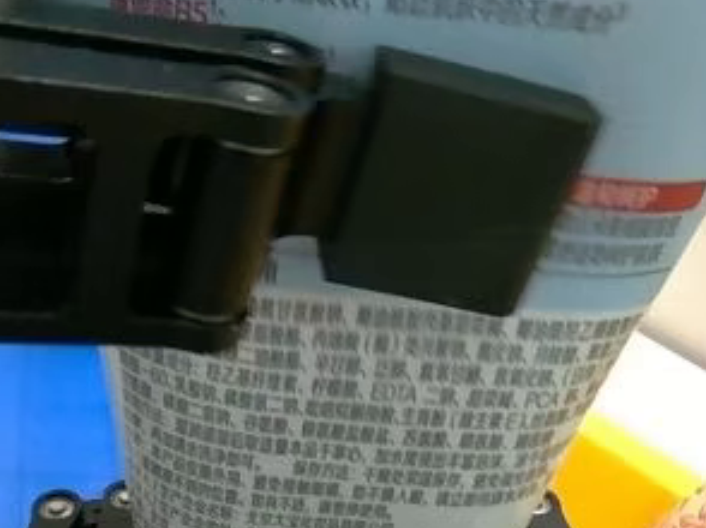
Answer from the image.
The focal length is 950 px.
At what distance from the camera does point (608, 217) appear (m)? Roughly 0.080 m.
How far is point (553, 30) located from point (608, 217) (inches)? Around 0.6 in.
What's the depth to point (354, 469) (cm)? 10.5 cm from the camera.
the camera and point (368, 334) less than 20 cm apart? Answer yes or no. yes
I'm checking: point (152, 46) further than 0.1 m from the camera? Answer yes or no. no
